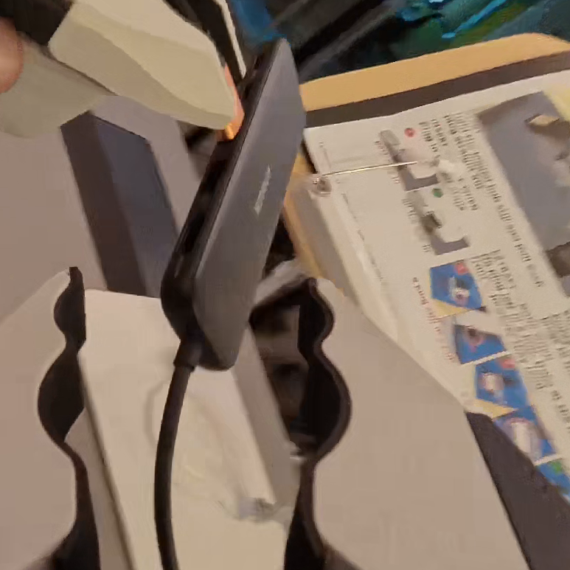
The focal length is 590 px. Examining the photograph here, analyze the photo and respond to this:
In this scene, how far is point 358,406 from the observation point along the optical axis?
95mm

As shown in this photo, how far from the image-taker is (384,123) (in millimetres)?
375

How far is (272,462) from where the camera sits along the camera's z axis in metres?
0.503

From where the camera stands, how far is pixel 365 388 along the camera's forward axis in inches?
3.89

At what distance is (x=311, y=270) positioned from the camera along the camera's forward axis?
334 millimetres

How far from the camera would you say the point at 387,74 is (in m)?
0.391

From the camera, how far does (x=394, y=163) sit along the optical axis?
0.365 m

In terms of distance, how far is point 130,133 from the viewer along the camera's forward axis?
1.801 ft

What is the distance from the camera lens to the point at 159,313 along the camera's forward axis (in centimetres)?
45.4
